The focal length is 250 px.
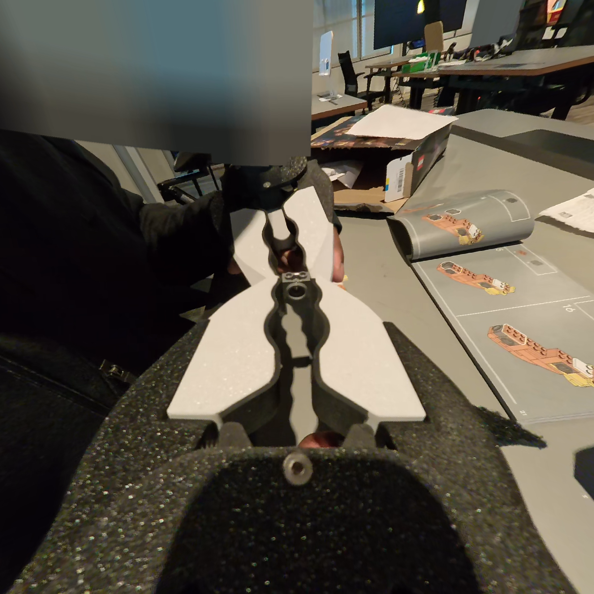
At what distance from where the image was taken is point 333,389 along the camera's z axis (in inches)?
2.74

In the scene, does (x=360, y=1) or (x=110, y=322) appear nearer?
(x=110, y=322)

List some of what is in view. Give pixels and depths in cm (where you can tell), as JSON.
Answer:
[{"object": "open instruction booklet", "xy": [514, 305], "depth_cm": 22.9}, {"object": "grey table", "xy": [372, 302]}, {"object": "torn cardboard box", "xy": [402, 154]}, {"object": "small dark grey lego brick", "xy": [296, 284], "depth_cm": 13.8}]

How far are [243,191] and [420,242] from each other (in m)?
0.20

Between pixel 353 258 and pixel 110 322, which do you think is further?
pixel 353 258

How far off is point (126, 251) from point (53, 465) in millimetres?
182

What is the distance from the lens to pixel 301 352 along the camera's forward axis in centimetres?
23.9

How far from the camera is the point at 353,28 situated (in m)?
4.83

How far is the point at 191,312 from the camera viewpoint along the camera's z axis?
320 millimetres

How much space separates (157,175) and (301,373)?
3.79 m

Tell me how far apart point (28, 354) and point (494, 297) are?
13.98 inches

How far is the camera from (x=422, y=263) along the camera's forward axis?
292 millimetres

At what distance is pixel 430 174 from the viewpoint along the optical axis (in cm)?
48.1

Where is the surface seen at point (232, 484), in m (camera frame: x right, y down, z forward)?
(-0.012, 0.036, 0.047)

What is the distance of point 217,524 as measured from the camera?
4.2 cm

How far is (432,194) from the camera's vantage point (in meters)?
0.42

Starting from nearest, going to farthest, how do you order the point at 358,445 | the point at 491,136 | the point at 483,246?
1. the point at 358,445
2. the point at 483,246
3. the point at 491,136

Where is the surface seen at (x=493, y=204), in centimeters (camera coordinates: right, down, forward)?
(22.1, -10.4, 28.1)
